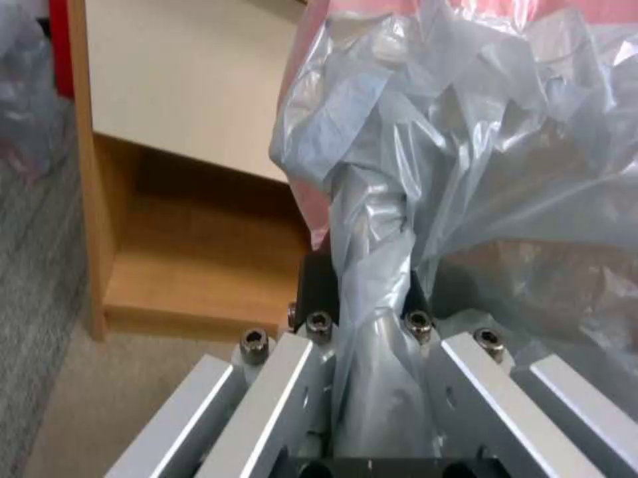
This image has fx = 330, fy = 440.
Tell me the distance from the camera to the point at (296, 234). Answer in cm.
Seen from the camera, the point at (296, 234) lies at a depth of 68.5 centimeters.
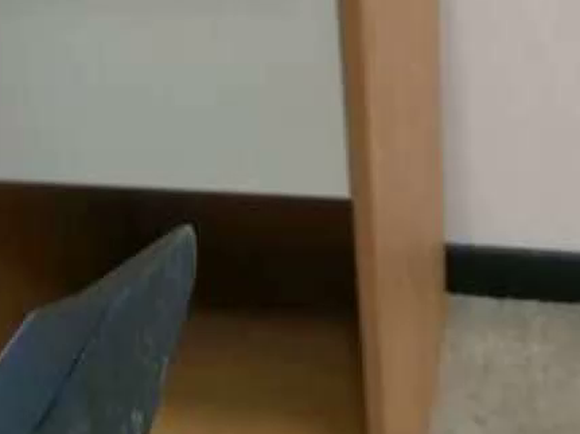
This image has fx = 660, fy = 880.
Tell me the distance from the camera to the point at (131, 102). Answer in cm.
Seen from the camera, the point at (131, 102) lies at a depth of 42.4 centimeters.
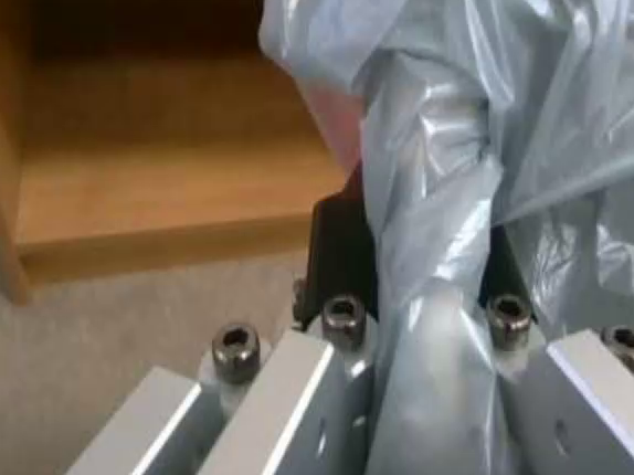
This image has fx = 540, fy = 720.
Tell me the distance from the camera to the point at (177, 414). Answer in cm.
Seen from the camera, the point at (177, 414) lies at a depth of 8.4 centimeters.
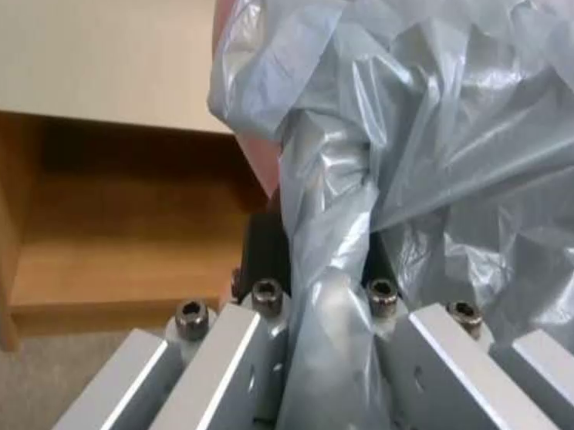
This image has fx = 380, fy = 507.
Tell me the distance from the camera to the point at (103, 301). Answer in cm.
Seen from the camera, the point at (103, 301) lies at a depth of 47.5 centimeters.
